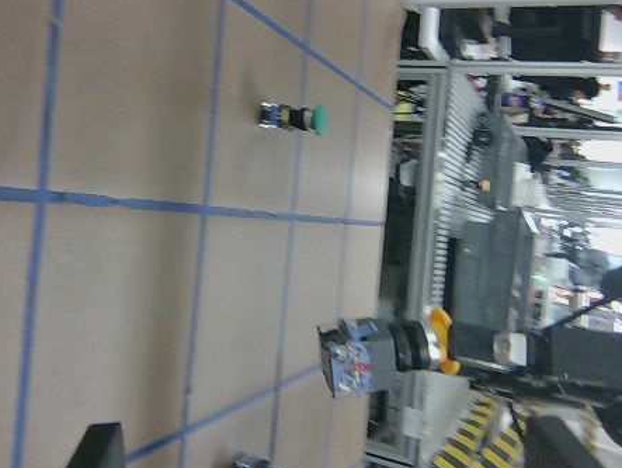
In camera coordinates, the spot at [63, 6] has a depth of forty-eight centimetres.
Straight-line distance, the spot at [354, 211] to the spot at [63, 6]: seventy-seven centimetres.
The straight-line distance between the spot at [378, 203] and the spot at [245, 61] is sixty-three centimetres.
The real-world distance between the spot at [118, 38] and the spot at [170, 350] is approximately thirty-two centimetres.
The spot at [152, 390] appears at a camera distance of sixty-six centimetres.
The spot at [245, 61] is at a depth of seventy-six centimetres.
